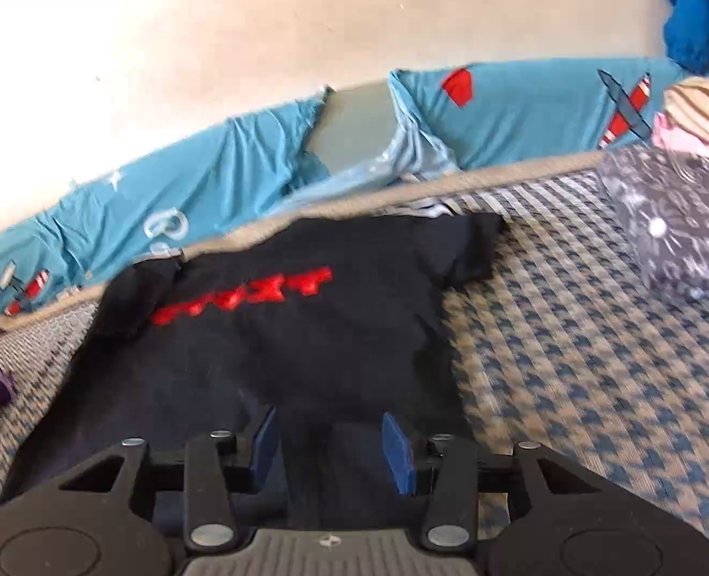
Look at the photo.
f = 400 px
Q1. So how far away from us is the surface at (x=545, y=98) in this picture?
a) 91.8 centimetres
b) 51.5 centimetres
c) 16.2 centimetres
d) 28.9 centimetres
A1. b) 51.5 centimetres

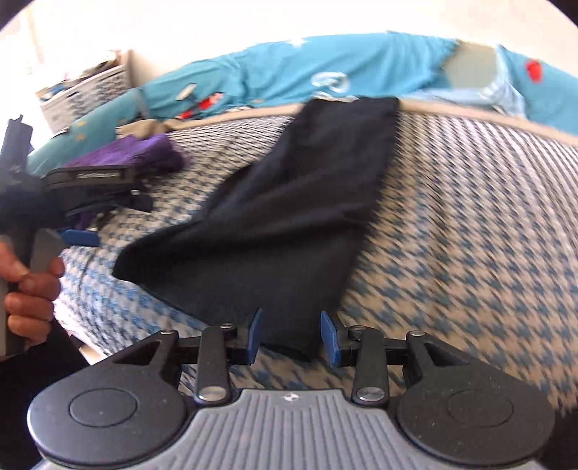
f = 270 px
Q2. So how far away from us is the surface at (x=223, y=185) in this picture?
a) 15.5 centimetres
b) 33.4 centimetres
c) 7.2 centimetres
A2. b) 33.4 centimetres

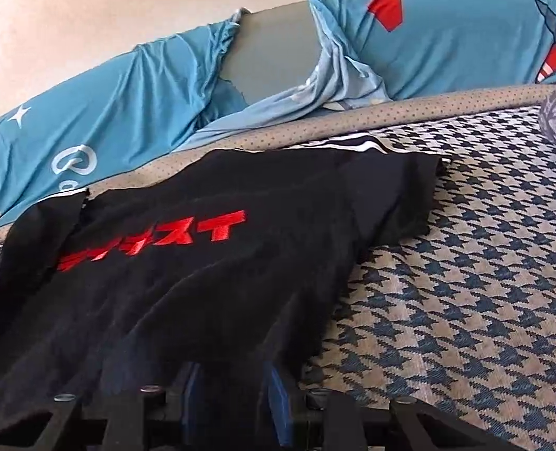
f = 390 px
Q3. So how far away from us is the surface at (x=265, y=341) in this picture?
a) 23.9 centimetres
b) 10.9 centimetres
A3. a) 23.9 centimetres

